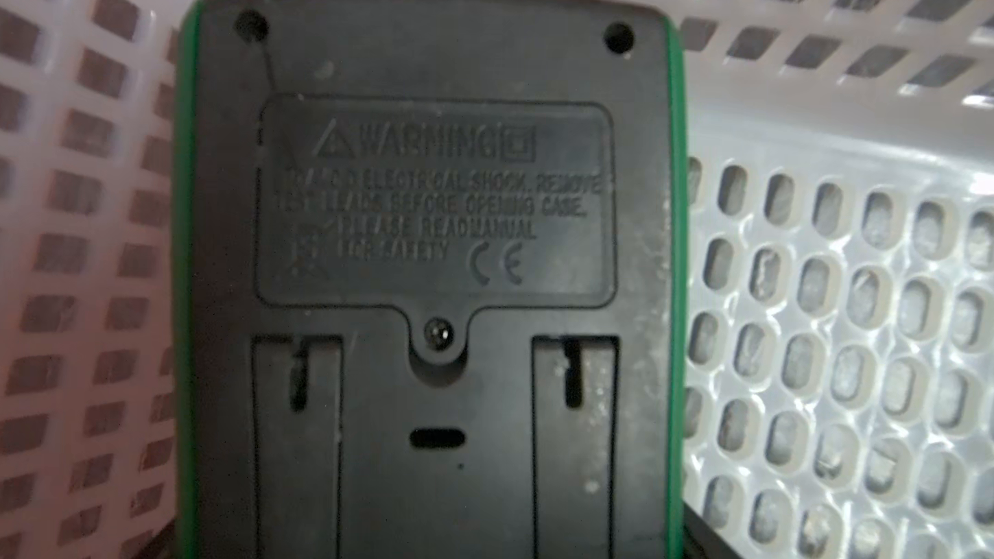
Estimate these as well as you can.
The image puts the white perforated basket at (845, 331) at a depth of 12 centimetres.
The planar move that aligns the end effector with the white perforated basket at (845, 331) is 11 centimetres right and 2 centimetres up.
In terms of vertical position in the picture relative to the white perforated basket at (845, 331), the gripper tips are further down.
